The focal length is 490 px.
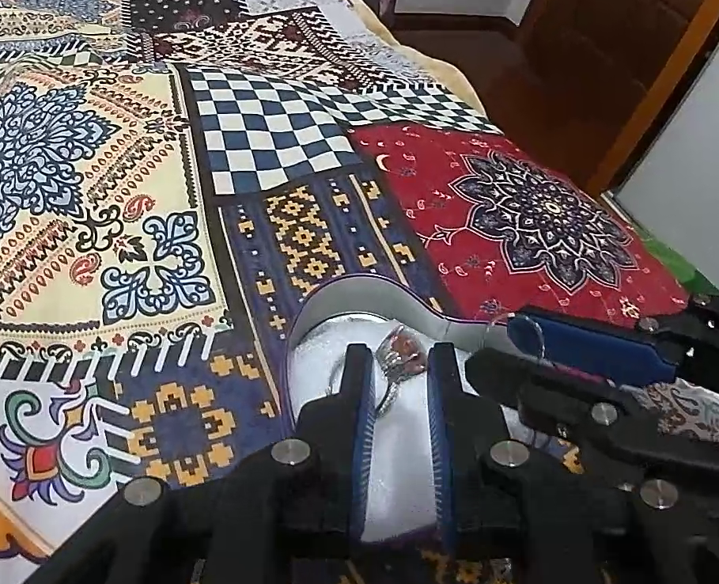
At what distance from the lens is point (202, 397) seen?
181mm

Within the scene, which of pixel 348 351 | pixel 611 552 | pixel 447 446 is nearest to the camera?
pixel 611 552

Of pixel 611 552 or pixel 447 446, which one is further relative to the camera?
pixel 447 446

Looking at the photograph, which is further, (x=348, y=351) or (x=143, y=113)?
(x=143, y=113)

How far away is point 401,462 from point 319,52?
446 mm

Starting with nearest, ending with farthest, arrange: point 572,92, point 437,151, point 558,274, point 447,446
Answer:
point 447,446, point 558,274, point 437,151, point 572,92

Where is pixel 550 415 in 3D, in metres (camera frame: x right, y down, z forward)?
(0.050, 0.034, 0.120)

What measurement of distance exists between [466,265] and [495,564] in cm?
14.0

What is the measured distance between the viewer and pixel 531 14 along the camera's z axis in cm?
176.9

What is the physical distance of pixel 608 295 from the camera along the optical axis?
23.3cm

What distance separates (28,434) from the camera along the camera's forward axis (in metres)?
0.146

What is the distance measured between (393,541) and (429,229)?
0.156m

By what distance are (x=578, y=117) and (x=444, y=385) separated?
1.923m

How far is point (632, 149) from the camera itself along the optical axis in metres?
1.028

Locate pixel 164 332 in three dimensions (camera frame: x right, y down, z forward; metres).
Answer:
(-0.082, 0.018, 0.193)

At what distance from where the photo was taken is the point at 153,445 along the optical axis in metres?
0.165

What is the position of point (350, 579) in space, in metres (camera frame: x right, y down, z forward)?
(-0.005, 0.100, 0.148)

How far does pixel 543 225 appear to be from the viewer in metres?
0.256

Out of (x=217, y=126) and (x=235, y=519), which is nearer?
(x=235, y=519)

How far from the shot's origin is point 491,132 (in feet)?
1.182

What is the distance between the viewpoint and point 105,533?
0.062 m

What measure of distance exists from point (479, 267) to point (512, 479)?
17.1 centimetres

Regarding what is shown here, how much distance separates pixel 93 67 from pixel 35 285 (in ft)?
0.568
